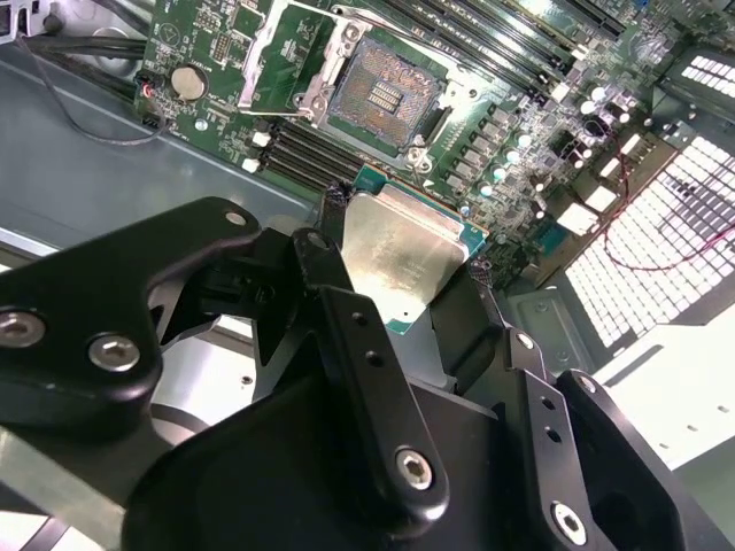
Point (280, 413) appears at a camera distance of 2.8 in.
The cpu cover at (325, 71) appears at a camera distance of 10.6 in.
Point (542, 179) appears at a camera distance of 12.3 in.
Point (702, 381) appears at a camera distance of 18.4 in.
